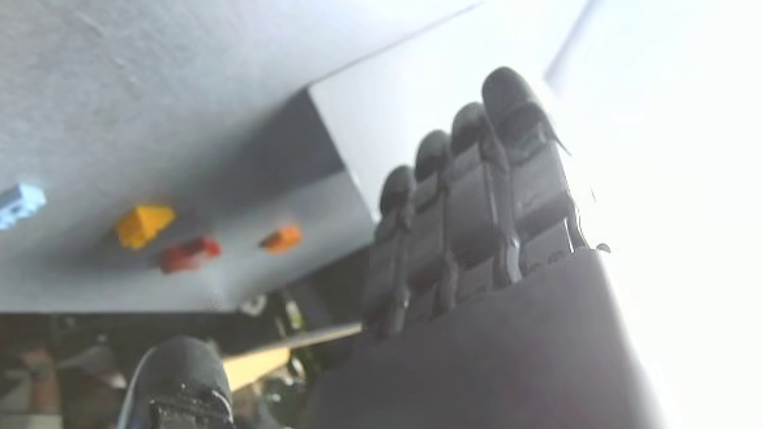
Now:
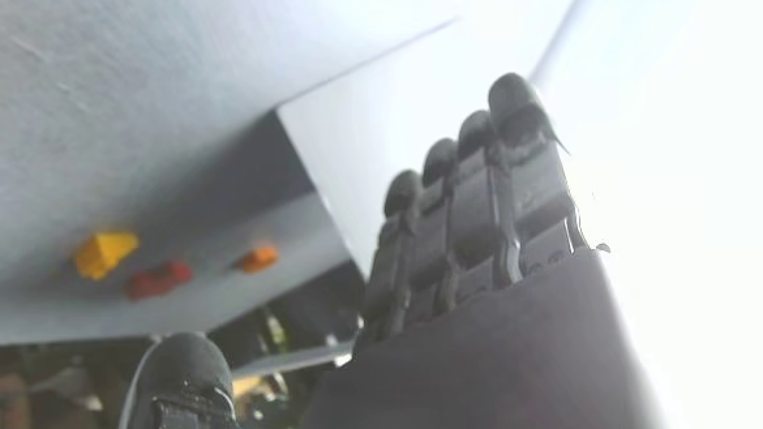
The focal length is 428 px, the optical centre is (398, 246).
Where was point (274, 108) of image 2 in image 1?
[306, 87]
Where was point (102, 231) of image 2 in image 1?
[142, 203]
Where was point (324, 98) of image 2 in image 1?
[353, 78]
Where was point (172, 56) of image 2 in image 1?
[216, 34]
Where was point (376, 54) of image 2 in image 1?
[404, 35]
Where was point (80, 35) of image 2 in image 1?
[136, 12]
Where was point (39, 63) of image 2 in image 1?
[99, 38]
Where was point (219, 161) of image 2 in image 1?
[253, 138]
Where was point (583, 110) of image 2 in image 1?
[607, 95]
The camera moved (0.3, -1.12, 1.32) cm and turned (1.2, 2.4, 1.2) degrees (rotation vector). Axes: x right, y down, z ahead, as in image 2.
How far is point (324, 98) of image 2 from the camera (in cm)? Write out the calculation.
Same point in image 1: (353, 78)
Lens distortion: small
Without the rotation = (353, 78) rotated by (-1.2, -2.4, -1.2) degrees = (332, 89)
Shift in y = 89 - 98 = -9 px, too small to triangulate
Depth by eye: about 27.4 cm
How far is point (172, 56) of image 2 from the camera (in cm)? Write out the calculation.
Same point in image 1: (216, 34)
Lens distortion: small
Without the rotation = (216, 34) rotated by (-1.2, -2.4, -1.2) degrees = (192, 45)
Shift in x = 192 - 172 = 20 px
Pixels from centre = 192 - 398 = -206 px
Depth = (focal length * move right - pixels from centre * move ahead) / shift = (428 * 0.3 - (-206) * 1.32) / 20 = (128.4 - (-271.92)) / 20 = 400.32 / 20 = 20.0 cm
